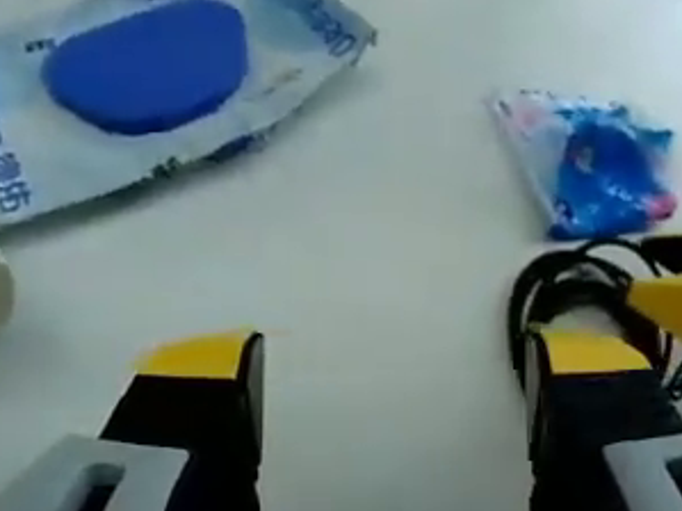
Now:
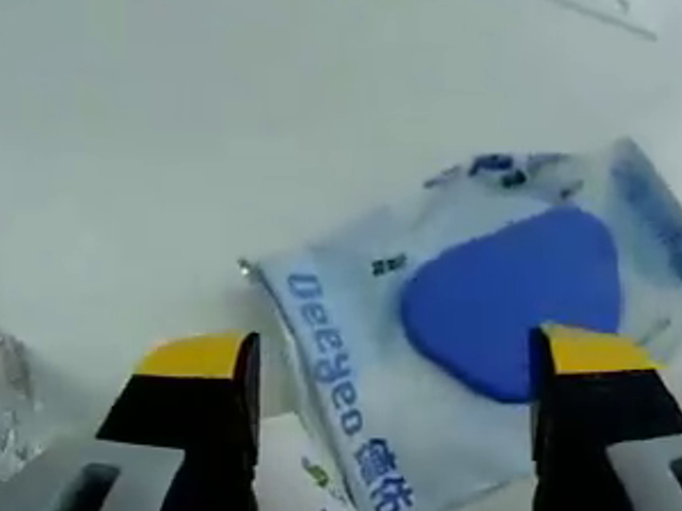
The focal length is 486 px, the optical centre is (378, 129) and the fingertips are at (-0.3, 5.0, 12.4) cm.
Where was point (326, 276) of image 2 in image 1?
out of view
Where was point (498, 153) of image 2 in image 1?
out of view
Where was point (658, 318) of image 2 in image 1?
[287, 69]
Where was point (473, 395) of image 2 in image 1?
[100, 133]
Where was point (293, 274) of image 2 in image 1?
out of view
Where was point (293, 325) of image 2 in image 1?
out of view
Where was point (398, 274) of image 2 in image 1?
[45, 51]
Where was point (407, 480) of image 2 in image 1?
[27, 184]
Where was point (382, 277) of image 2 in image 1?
[32, 53]
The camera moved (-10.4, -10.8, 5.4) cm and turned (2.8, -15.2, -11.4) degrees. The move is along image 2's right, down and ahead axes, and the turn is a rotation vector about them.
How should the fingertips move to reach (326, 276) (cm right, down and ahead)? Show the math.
In image 1: out of view, so can't triangulate
Estimated depth ≈ 16.5 cm
Right of the camera ≈ -1.8 cm
Down from the camera ≈ 5.2 cm
Offset = (right, down, depth) − fingertips = (-1.8, 5.2, 16.5) − (-0.3, 5.0, 12.4) = (-1.5, 0.2, 4.1) cm
If I closed now, would that point be between the fingertips? no
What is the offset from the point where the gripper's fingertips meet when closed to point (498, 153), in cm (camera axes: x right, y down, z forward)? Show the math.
In image 1: out of view, so can't triangulate
Estimated depth ≈ 22.6 cm
Right of the camera = (x − centre x) × depth / focal length = (498 − 378) × 22.6 / 486 = 5.6 cm
Down from the camera = (y − centre y) × depth / focal length = (153 − 129) × 22.6 / 486 = 1.1 cm
Offset = (right, down, depth) − fingertips = (5.6, 1.1, 22.6) − (-0.3, 5.0, 12.4) = (5.9, -3.9, 10.2) cm
If I closed now, would that point be between the fingertips? no
